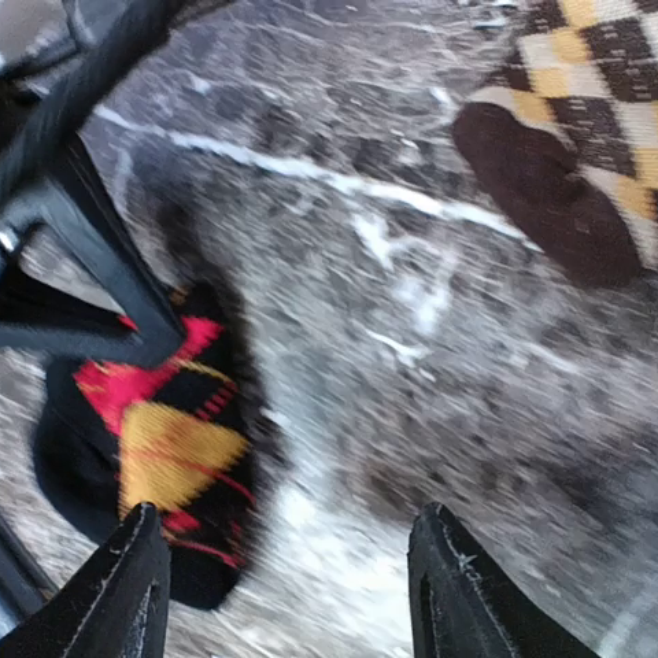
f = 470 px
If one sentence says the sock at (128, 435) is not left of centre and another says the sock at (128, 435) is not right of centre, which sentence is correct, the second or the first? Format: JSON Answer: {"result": "the second"}
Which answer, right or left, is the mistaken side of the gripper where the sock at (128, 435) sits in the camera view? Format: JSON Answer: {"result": "right"}
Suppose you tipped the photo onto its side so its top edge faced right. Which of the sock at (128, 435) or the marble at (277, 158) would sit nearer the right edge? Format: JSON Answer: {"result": "the marble"}
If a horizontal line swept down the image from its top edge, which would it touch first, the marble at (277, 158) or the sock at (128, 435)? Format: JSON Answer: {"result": "the marble"}
